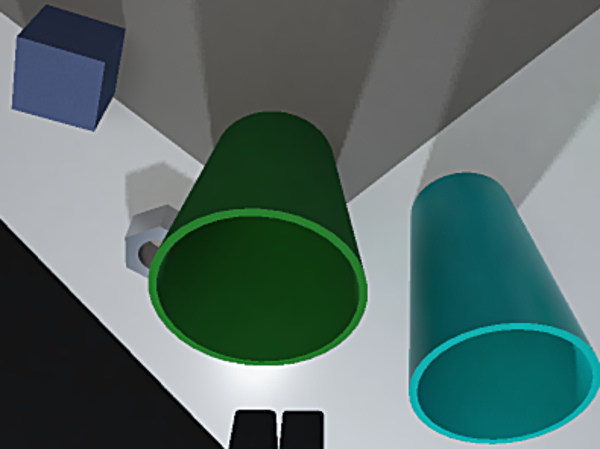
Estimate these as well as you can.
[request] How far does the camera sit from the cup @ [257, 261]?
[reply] 29.6 cm.
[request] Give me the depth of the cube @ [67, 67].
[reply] 24.6 cm.
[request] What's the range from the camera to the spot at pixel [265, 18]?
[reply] 26.3 cm.
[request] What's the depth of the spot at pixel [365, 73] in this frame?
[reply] 27.6 cm.
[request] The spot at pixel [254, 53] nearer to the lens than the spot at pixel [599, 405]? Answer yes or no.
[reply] Yes.
